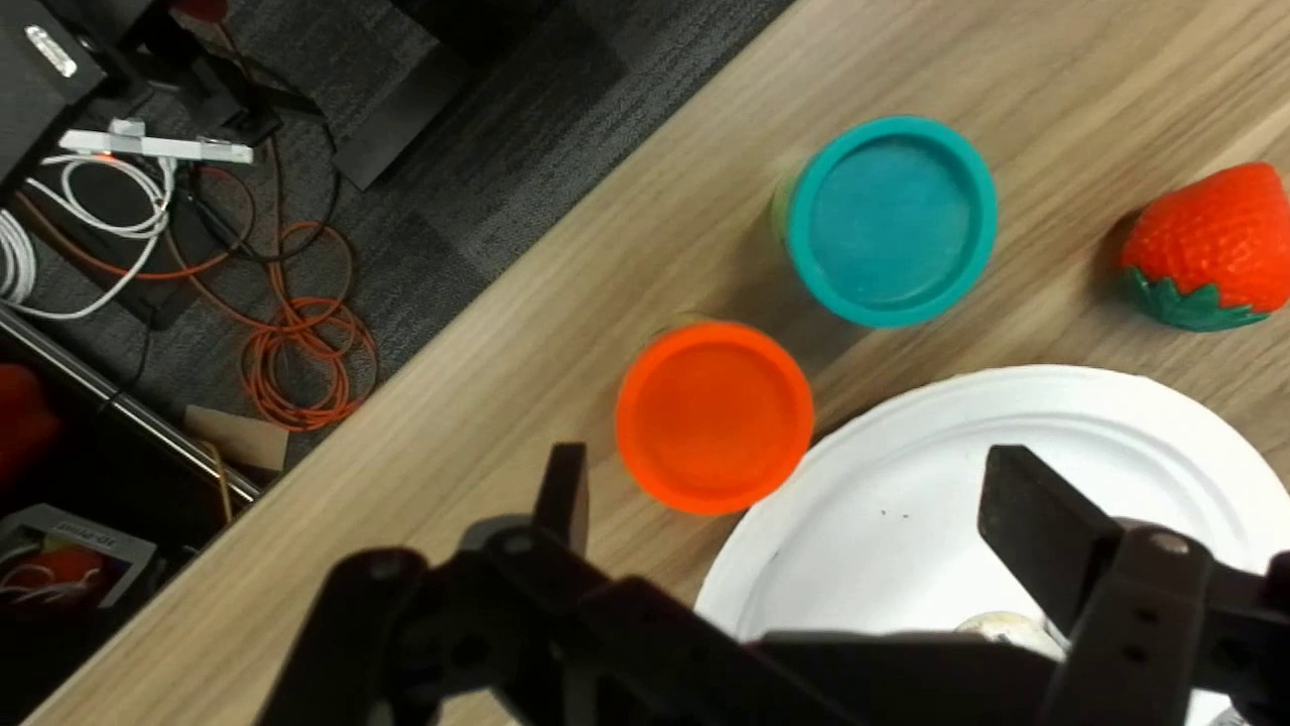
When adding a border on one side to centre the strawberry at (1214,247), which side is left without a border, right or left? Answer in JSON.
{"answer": "left"}

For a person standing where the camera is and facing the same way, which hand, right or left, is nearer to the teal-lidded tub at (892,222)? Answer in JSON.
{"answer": "right"}

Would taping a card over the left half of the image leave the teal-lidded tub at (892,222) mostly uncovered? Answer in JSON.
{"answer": "yes"}

